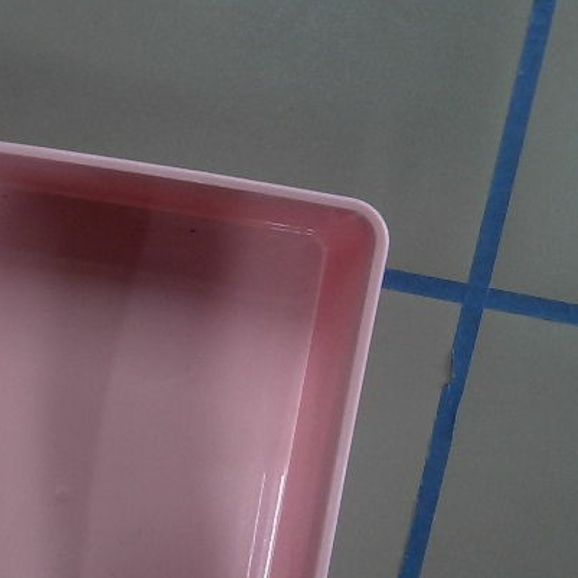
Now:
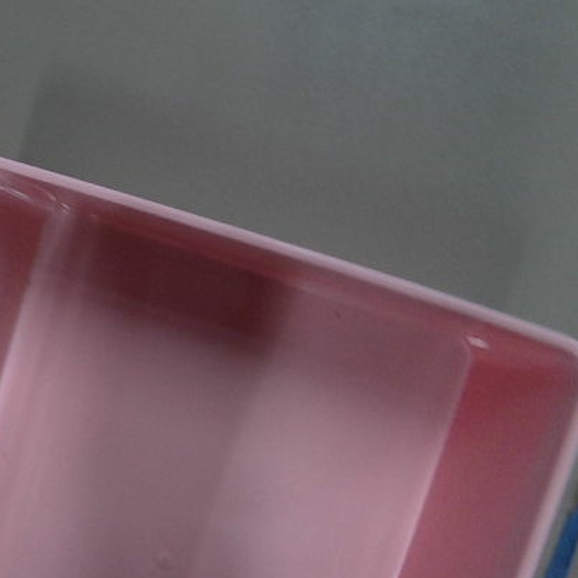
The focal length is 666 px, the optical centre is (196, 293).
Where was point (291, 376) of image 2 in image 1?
[158, 298]
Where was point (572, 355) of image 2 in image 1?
[361, 215]
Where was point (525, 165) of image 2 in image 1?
[349, 53]
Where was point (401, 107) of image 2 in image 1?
[221, 16]
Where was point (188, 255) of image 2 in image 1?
[39, 196]
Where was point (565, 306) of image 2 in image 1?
[409, 186]
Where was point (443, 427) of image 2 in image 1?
[309, 323]
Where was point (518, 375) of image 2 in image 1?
[348, 254]
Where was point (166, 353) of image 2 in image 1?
[35, 295]
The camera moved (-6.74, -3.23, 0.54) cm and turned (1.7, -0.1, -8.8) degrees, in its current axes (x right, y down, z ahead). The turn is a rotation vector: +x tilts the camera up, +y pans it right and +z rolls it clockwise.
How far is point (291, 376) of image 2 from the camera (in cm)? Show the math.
Match in image 1: (158, 298)
Lens distortion: small
Without the rotation = (158, 298) rotated by (-1.7, 0.1, 8.8) degrees = (157, 312)
Shift in x = 157 - 291 = -134 px
Pixels from centre = 157 - 196 = -39 px
Depth = (focal length * move right - pixels from centre * move ahead) / shift = (666 * (-6.74) - (-39) * 0.54) / (-134) = (-4488.84 - (-21.06)) / (-134) = -4467.78 / (-134) = 33.3 cm
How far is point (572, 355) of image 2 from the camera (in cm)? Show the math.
Match in image 1: (361, 215)
Lens distortion: small
Without the rotation = (361, 215) rotated by (-1.7, 0.1, 8.8) degrees = (370, 261)
Shift in x = 370 - 572 = -202 px
Pixels from centre = 370 - 196 = 174 px
Depth = (focal length * move right - pixels from centre * move ahead) / shift = (666 * (-6.74) - 174 * 0.54) / (-202) = (-4488.84 - 93.96) / (-202) = -4582.8 / (-202) = 22.7 cm
